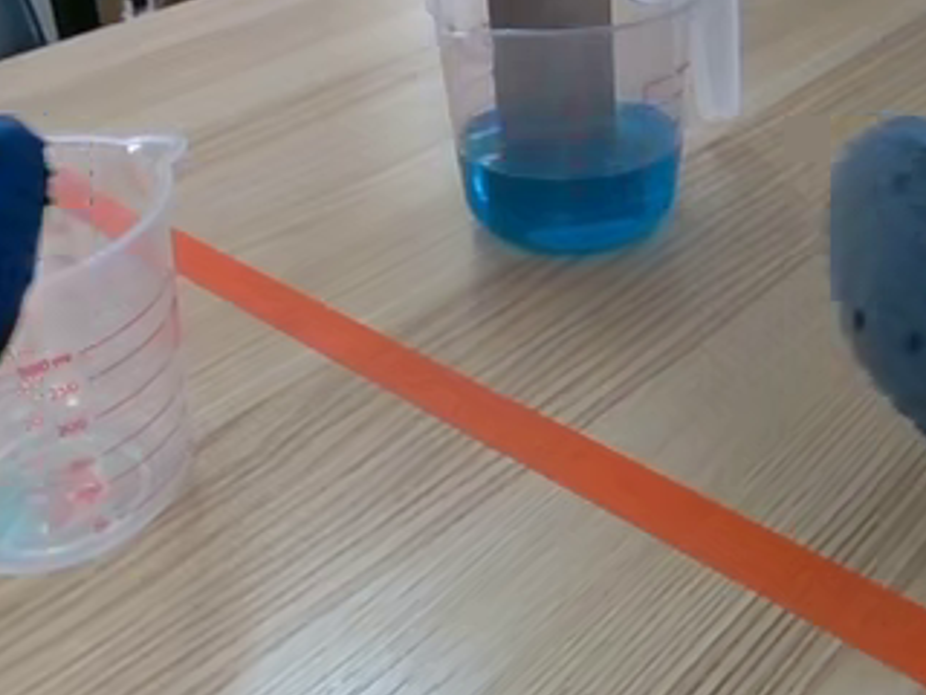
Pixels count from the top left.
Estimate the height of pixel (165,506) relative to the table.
Roughly 0.0 centimeters
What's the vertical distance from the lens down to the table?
Roughly 20.0 centimeters
